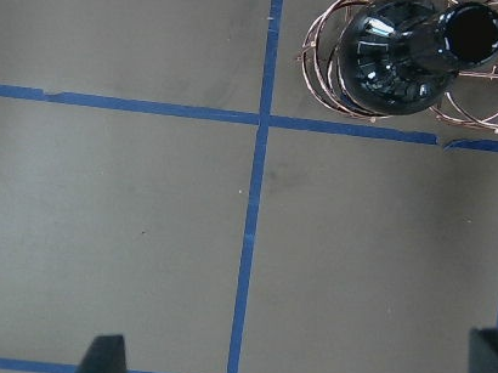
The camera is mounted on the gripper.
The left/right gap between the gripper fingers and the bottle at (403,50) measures 66 millimeters right.
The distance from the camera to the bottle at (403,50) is 290 millimeters.
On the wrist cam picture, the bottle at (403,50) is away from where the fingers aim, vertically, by 90 millimeters up.
